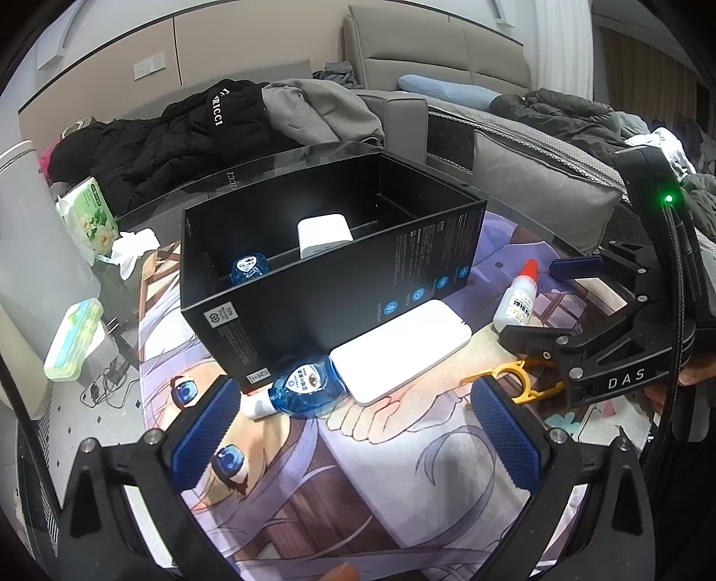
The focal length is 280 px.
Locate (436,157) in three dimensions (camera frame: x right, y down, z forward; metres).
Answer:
(0.335, -0.581, 1.007)

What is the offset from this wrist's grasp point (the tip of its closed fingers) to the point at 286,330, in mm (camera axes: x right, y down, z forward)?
(-34, -18, 1)

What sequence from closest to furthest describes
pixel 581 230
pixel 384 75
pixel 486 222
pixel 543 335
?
pixel 543 335 < pixel 486 222 < pixel 581 230 < pixel 384 75

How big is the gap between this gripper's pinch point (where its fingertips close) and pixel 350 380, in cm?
1.9

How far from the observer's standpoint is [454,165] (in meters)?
0.950

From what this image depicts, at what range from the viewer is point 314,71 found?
106.9 cm

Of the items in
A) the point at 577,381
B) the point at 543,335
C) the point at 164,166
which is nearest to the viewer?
the point at 577,381

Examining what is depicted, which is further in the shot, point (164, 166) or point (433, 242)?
point (164, 166)

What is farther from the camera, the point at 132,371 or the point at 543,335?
the point at 132,371

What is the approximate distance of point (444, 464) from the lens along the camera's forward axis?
11.5cm

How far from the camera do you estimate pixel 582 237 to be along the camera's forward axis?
18.67 inches

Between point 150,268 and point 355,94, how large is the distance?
91.6 centimetres

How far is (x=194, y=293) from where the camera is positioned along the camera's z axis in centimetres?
12.1

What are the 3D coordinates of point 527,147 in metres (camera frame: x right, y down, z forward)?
(0.530, -0.465, 0.635)

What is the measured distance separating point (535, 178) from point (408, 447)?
707mm

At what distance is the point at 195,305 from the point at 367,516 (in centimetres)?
12.1

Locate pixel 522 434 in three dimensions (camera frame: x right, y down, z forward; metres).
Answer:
(0.051, 0.042, 0.066)

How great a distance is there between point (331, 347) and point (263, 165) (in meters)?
0.450

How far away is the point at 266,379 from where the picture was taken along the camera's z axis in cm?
14.8

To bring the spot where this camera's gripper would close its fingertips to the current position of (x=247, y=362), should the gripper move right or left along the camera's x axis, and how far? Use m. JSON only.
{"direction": "left", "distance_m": 0.055}

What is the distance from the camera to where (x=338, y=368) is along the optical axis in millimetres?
151

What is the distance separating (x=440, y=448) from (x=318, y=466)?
62mm

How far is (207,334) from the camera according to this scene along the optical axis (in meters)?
0.107

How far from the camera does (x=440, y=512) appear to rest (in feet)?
0.315

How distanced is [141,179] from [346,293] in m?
0.834

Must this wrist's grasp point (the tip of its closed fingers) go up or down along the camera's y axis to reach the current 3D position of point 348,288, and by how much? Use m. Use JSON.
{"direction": "up", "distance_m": 0.039}

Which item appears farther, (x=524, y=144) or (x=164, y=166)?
(x=524, y=144)
